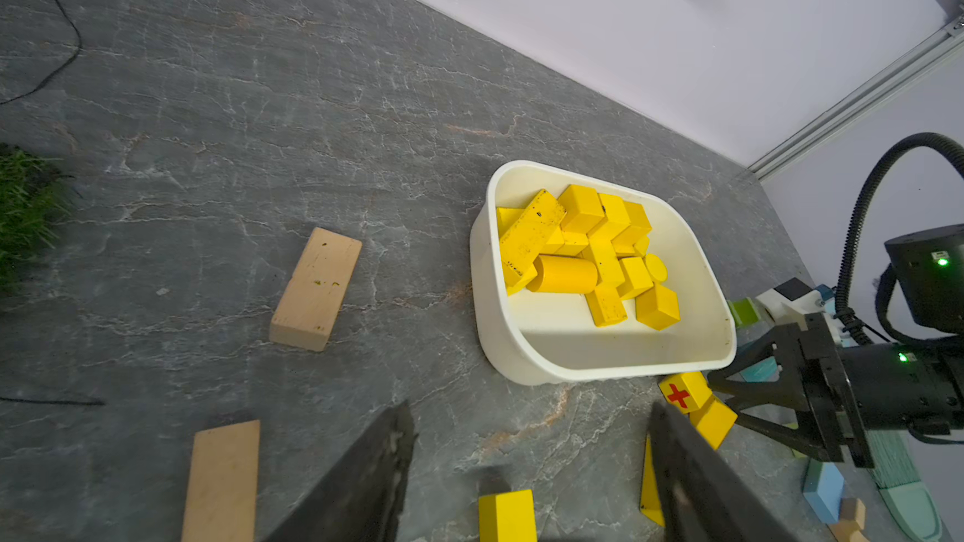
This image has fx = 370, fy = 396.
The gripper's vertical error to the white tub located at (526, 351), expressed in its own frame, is 8 centimetres down.
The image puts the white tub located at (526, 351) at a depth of 22 centimetres.
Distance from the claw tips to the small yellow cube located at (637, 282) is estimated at 28 centimetres.
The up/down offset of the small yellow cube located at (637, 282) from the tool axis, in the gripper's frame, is 13 centimetres down.
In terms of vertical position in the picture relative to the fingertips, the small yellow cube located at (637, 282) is further up.
